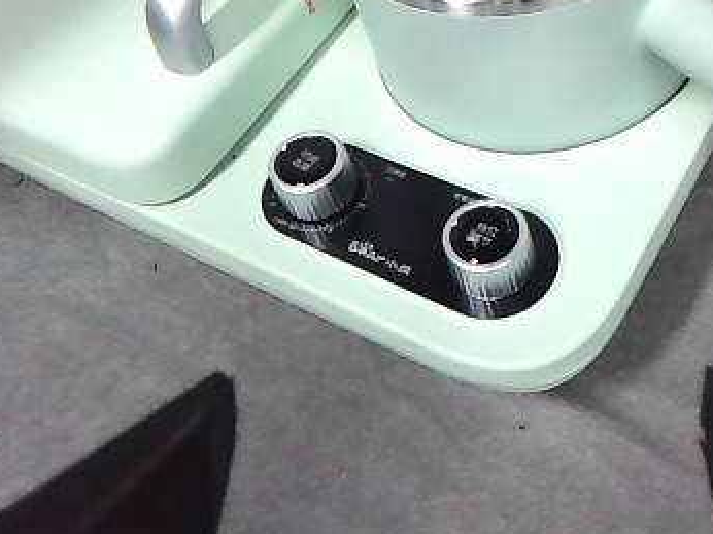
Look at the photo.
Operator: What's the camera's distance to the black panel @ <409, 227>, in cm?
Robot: It's about 36.9 centimetres away.
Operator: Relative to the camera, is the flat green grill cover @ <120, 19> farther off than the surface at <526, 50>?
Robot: Yes
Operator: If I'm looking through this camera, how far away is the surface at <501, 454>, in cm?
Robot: Close to 37.0 centimetres.
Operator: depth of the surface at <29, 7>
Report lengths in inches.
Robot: 17.8 inches from the camera.
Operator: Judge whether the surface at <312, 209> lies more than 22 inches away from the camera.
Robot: No
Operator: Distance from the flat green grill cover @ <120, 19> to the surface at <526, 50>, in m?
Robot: Roughly 0.200 metres in a straight line.
